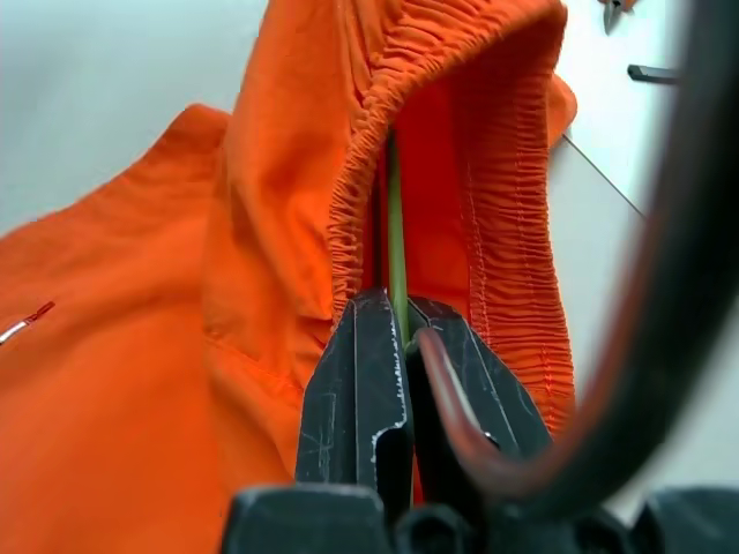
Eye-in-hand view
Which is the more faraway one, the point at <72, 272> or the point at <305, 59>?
point at <72, 272>
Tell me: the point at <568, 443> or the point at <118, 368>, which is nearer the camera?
point at <568, 443>
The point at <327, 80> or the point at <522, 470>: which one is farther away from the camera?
point at <327, 80>
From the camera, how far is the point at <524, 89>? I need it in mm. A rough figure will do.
113
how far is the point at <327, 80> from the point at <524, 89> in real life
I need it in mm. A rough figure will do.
53
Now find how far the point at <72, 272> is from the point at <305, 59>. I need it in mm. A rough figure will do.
164
